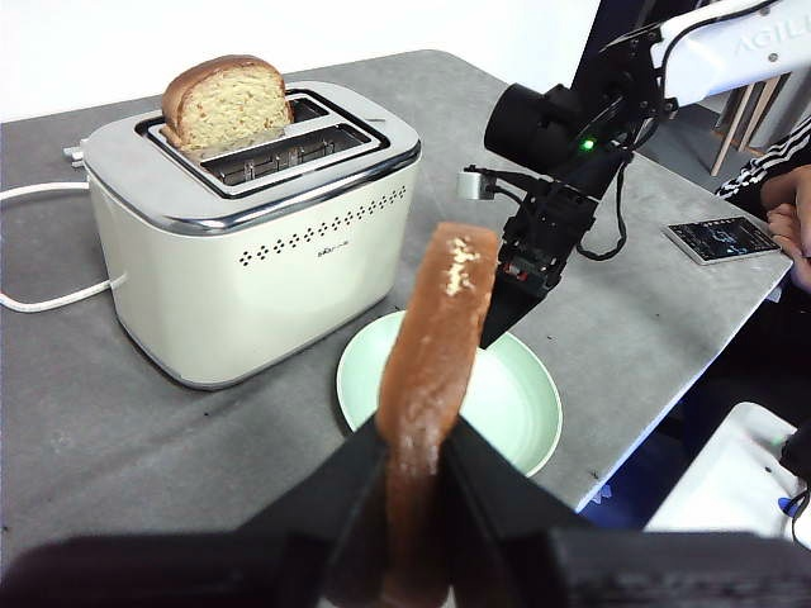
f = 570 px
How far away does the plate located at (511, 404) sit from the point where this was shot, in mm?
Approximately 523 mm.

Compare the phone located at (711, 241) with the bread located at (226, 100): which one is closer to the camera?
Pretty sure it's the bread.

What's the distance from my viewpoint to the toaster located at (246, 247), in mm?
Roughly 387 mm.

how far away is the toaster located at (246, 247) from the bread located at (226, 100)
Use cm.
Approximately 12.6 cm.

